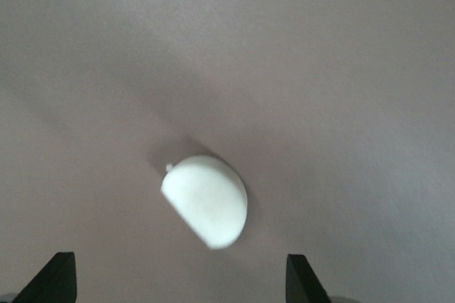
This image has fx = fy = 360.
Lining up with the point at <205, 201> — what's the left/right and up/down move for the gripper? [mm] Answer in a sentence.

The horizontal and vertical correction to target the point at <205, 201> is 12 millimetres right and 14 millimetres up.

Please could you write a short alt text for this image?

A blurry white half-rounded object on a plain surface, seen from above a gripper.

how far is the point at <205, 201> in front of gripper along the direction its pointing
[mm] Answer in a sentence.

Along where the gripper points, the separation between its tips and the point at <205, 201> is 76 millimetres.

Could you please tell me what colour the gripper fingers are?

Black

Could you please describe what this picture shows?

A smooth white object with one rounded side and one straight edge lies on a plain greyish-brown surface, with two dark gripper fingers visible at the bottom of the view.

